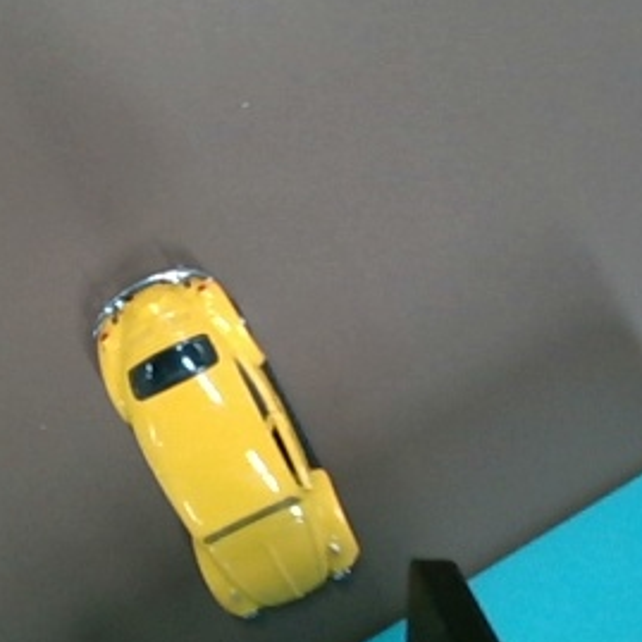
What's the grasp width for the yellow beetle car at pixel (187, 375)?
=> 4.3 cm wide.
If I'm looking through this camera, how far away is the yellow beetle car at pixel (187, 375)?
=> Roughly 26.1 cm.
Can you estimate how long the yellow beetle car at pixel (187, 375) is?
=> 10.5 cm, roughly.
